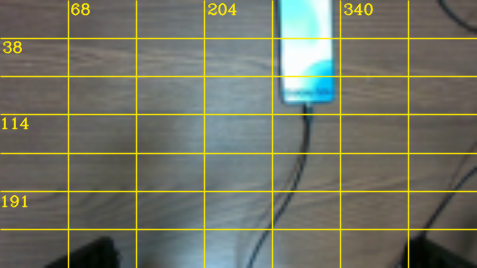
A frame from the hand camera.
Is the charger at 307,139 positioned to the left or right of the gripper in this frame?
right
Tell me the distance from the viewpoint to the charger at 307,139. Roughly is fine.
about 39 cm
